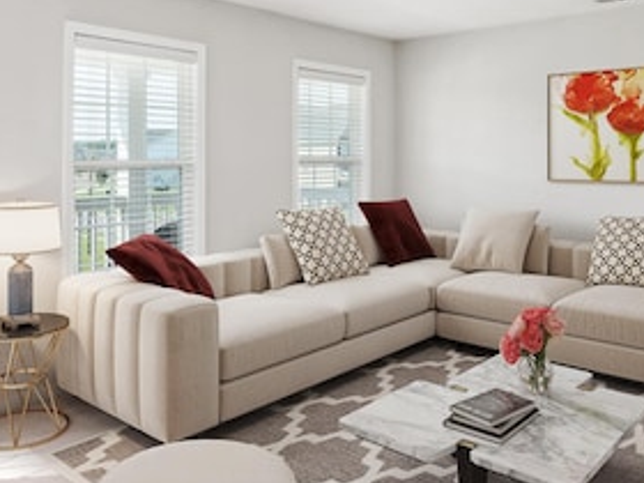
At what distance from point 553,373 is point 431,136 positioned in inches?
126

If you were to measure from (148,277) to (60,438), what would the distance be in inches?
33.3

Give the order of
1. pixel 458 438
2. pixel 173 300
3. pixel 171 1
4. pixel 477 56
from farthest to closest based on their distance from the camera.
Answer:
1. pixel 477 56
2. pixel 171 1
3. pixel 173 300
4. pixel 458 438

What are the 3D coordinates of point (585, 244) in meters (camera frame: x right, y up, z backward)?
(1.88, 0.01, -4.82)

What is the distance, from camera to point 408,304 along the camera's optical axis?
4.35 meters

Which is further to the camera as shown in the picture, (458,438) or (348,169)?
(348,169)

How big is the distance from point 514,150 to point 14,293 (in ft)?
12.9

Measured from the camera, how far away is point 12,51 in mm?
3270

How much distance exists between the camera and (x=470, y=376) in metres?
3.06

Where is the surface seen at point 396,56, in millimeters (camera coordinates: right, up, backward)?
(700, 1771, -5998)

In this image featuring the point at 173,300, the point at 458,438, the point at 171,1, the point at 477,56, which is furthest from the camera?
the point at 477,56

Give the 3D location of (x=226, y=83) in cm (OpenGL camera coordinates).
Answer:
(-67, 112, -441)

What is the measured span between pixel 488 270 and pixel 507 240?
10.1 inches

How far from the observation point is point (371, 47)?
5.72 metres

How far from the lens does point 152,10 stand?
12.8 ft

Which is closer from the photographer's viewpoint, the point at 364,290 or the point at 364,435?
the point at 364,435

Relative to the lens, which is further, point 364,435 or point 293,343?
point 293,343

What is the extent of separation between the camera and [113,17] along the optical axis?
370 centimetres

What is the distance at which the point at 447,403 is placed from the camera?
2.78m

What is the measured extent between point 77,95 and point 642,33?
12.8 ft

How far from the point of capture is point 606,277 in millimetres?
4463

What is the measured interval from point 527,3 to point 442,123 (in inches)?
57.2

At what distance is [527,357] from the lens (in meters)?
2.92
